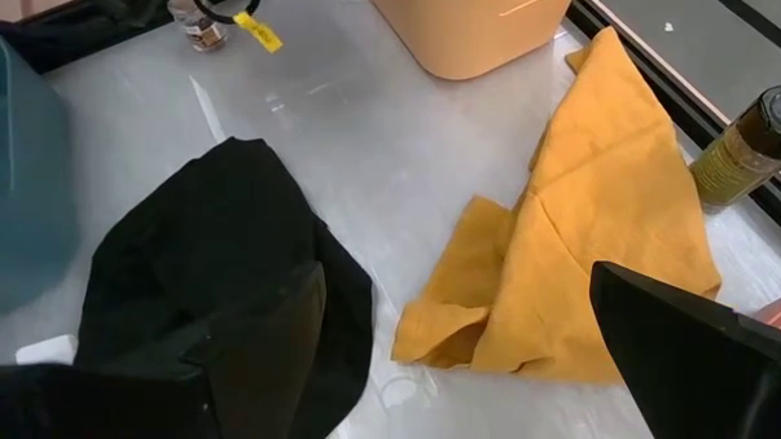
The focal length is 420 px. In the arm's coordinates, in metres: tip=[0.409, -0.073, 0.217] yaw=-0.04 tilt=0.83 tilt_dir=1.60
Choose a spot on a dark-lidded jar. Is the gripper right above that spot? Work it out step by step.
Dark-lidded jar: at (751, 143)
Where the gripper would land: (459, 366)
Gap right in the picture ~ 0.195 m
Gap up in the picture ~ 0.127 m
Picture right, in the arm's axes = (cos(yaw), sin(yaw)) = (cos(-0.04), sin(-0.04)) = (0.999, -0.040)
Picture up, in the arm's axes = (-sin(yaw), cos(yaw)) = (0.040, 0.999)
Move = gap right * picture right + gap up * picture up = 0.195 * (0.999, -0.040) + 0.127 * (0.040, 0.999) = (0.200, 0.119) m
Goal = tip + move = (0.409, -0.073) + (0.200, 0.119) = (0.609, 0.046) m
Distance to move = sqrt(0.200**2 + 0.119**2) = 0.233 m
Lined up (within 0.02 m)? 0.233 >= 0.02, so no
